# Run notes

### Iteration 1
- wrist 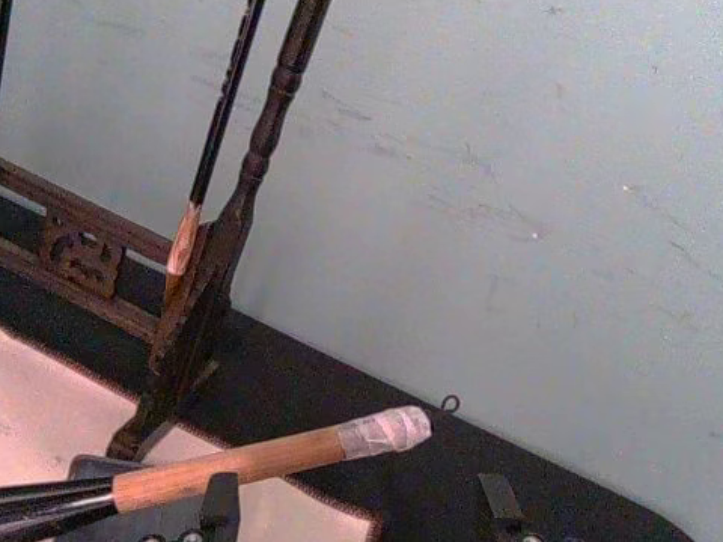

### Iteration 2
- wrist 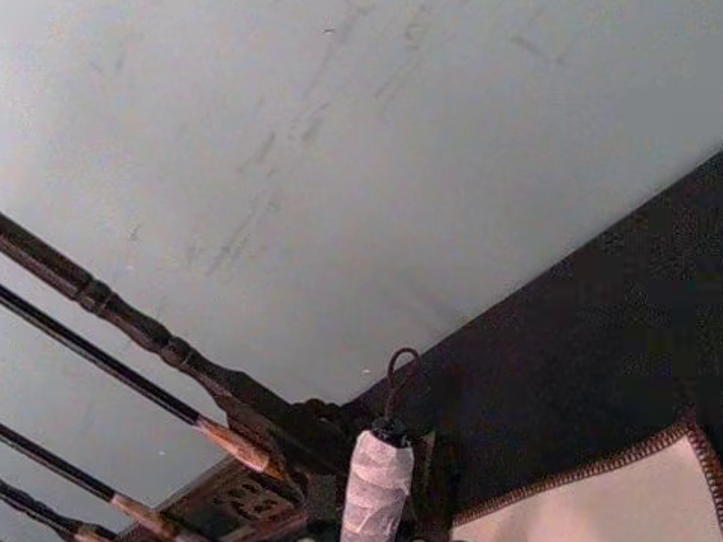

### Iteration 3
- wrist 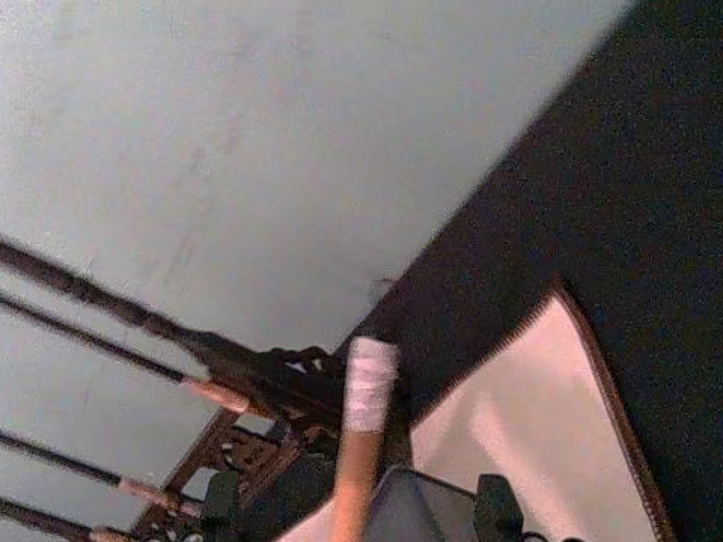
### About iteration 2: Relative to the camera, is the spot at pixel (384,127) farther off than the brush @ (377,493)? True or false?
true


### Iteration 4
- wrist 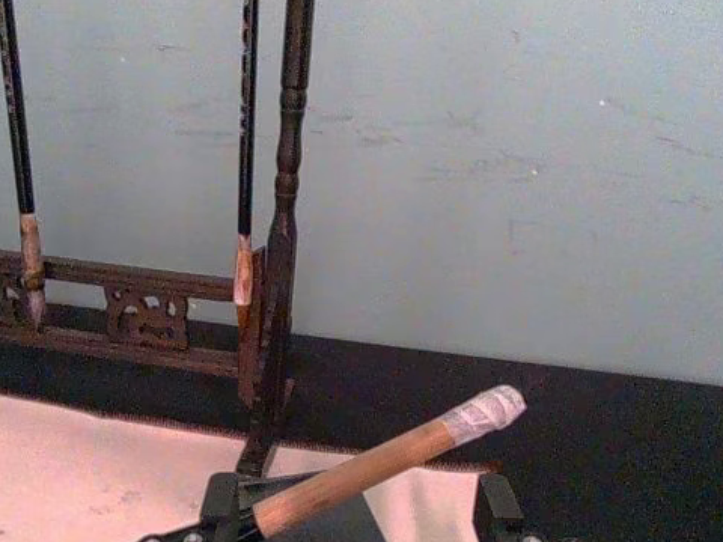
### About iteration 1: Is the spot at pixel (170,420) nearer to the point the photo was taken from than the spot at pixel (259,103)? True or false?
true

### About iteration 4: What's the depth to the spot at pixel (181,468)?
The spot at pixel (181,468) is at a depth of 12.9 inches.

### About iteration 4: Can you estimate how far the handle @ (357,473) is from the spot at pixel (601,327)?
Measured point to point, the spot at pixel (601,327) and the handle @ (357,473) are 12.9 inches apart.

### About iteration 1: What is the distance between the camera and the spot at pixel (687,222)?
The spot at pixel (687,222) sits 15.6 inches from the camera.

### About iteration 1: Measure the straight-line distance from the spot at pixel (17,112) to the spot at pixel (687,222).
As the crow flies, the spot at pixel (17,112) to the spot at pixel (687,222) is 20.3 inches.

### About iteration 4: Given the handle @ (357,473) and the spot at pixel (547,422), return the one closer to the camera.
Of the two, the handle @ (357,473) and the spot at pixel (547,422), the one nearest the camera is the handle @ (357,473).

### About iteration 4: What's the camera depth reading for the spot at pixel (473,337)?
From the lens, the spot at pixel (473,337) is about 19.7 inches away.

